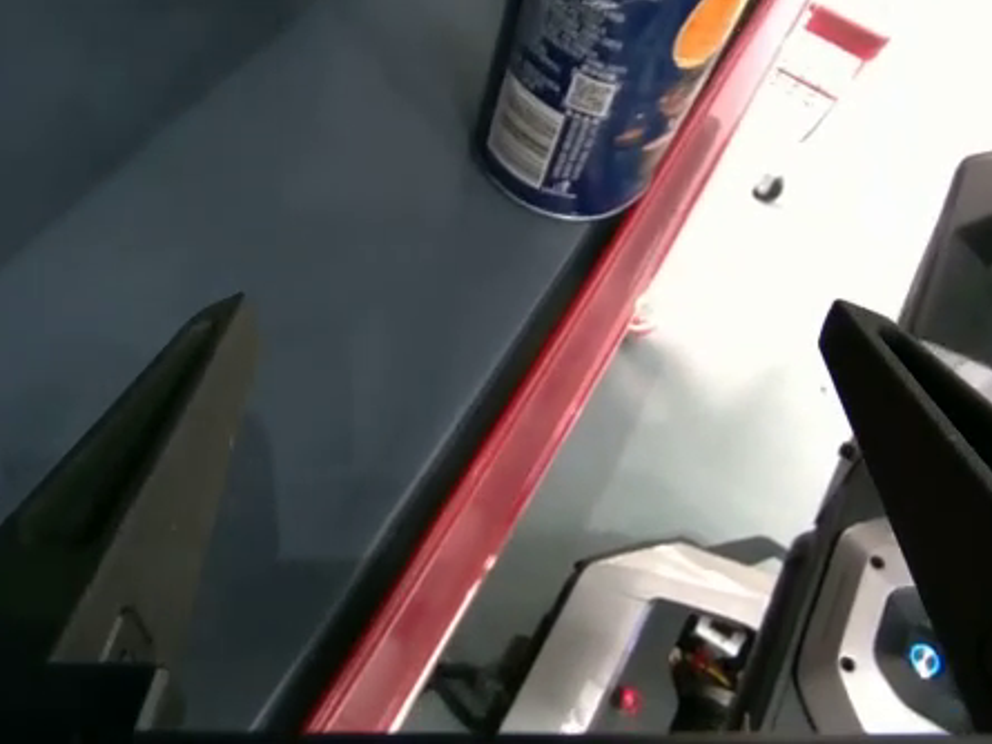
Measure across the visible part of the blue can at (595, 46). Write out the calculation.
Physical span: about 6.1 cm
Opposite edges: (518, 8), (693, 96)
Span in pixels = sqrt((693 - 518)^2 + (96 - 8)^2) = 196 px
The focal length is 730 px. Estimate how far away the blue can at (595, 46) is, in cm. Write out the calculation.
Depth = focal length * physical span / span in pixels = 730 * 6.1 / 196 = 22.7 cm
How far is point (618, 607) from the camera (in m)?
0.936
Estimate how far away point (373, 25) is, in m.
0.291
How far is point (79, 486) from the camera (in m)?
0.085
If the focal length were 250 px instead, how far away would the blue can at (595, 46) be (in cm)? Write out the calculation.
Depth = focal length * physical span / span in pixels = 250 * 6.1 / 196 = 7.8 cm
